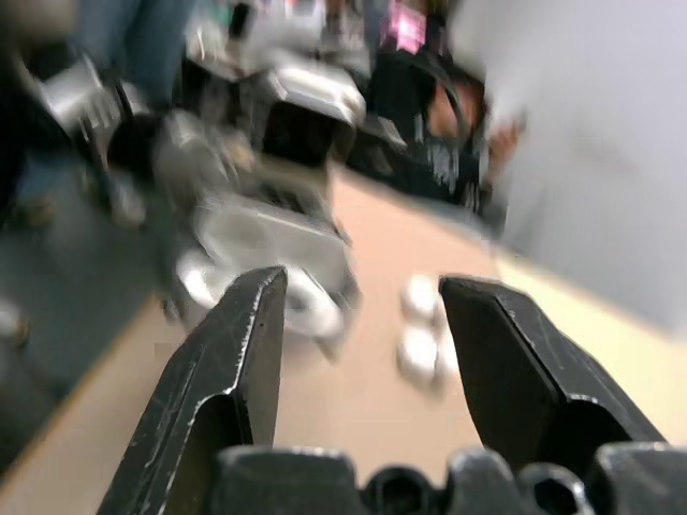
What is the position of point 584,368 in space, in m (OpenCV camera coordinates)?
(0.036, 0.016, 0.062)

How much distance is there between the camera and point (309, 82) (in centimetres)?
18.5

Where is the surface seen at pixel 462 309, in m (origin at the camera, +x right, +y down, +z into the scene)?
(0.026, 0.011, 0.091)

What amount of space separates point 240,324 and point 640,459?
0.059m

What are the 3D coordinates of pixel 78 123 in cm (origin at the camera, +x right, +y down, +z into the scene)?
(-16.2, -8.3, 26.2)

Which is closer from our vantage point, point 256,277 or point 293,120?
point 256,277

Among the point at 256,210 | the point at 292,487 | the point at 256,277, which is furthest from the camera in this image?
the point at 256,210

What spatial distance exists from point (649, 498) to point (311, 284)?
10.1cm

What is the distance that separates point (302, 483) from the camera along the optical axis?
0.052 m

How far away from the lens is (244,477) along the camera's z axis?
5.3 cm

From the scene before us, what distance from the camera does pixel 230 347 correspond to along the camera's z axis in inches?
2.56

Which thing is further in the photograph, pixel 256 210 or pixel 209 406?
pixel 256 210

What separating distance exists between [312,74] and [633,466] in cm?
18.1

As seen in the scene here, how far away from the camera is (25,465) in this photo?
0.212 meters

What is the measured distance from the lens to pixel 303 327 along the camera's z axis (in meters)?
0.129

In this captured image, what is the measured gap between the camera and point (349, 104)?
18.5 centimetres

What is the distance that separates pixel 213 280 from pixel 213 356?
74mm

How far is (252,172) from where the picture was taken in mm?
206

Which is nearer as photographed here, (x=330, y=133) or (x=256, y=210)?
(x=256, y=210)

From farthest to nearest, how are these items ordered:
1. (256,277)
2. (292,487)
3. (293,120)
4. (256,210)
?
1. (293,120)
2. (256,210)
3. (256,277)
4. (292,487)

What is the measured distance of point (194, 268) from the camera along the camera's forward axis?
132mm

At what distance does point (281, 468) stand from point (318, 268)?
0.094 m

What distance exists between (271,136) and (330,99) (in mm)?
33
